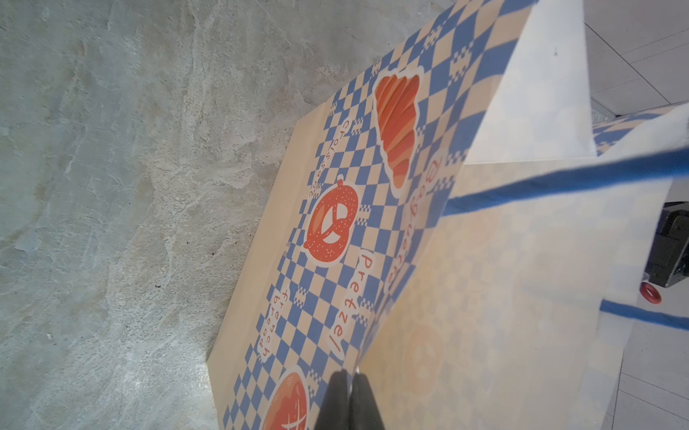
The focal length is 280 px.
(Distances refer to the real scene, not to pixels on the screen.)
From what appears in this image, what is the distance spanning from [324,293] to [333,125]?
13.0 cm

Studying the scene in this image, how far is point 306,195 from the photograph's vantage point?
0.22 metres

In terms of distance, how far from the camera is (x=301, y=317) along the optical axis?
0.16m

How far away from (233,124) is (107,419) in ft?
0.98

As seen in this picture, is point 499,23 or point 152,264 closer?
point 499,23

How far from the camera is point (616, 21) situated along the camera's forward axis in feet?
1.39

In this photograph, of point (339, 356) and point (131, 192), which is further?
point (131, 192)

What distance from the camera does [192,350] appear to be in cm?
29.4

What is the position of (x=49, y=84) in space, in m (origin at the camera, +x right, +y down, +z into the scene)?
(-0.248, -0.104, 0.237)

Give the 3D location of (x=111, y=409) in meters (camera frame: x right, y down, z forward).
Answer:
(-0.226, 0.176, 0.267)

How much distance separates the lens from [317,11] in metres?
0.32

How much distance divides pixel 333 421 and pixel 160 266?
279mm

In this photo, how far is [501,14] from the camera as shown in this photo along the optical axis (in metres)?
0.09

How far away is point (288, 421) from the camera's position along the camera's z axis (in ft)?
0.45

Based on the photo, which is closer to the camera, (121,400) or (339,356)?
(339,356)

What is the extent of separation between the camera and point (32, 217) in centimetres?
23.8

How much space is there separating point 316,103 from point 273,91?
0.167 ft

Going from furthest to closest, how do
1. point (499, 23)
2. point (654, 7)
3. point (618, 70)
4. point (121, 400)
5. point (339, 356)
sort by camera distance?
point (618, 70) > point (654, 7) > point (121, 400) > point (339, 356) > point (499, 23)

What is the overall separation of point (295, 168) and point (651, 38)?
0.60 meters

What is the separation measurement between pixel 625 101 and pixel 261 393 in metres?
0.82

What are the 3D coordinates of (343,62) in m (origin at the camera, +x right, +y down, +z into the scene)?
(-0.001, -0.175, 0.341)

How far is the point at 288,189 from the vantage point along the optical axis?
0.857ft

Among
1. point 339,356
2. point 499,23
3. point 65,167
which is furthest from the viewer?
point 65,167
